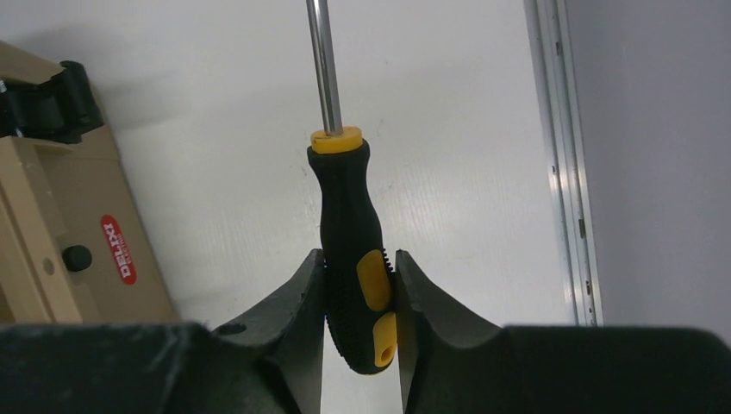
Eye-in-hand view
The camera's distance to pixel (375, 128) comes out to 0.445 meters.
The z-distance from the camera to the screwdriver near (343, 203) is 0.126 meters.
Between pixel (415, 172) and pixel (345, 329), the greater distance from the camera belongs to pixel (415, 172).
Pixel (286, 65) lies at roughly 0.437 meters from the camera.
The estimated depth of pixel (544, 323) from the camera is 0.469 meters.
The vector from pixel (375, 128) to the screwdriver near (343, 203) has a length of 0.332 meters.
